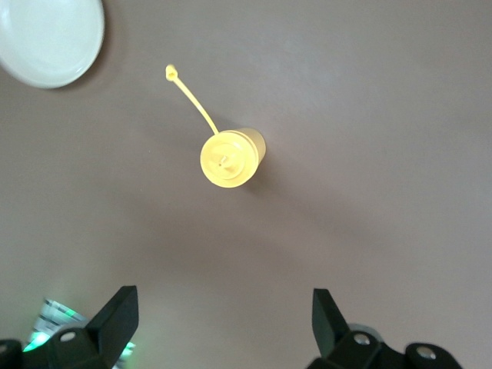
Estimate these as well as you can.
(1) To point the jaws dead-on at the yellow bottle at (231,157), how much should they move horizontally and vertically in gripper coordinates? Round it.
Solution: Move the gripper 1 centimeter left and 7 centimeters up.
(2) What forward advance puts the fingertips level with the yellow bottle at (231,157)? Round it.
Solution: 16 centimeters along the approach axis.
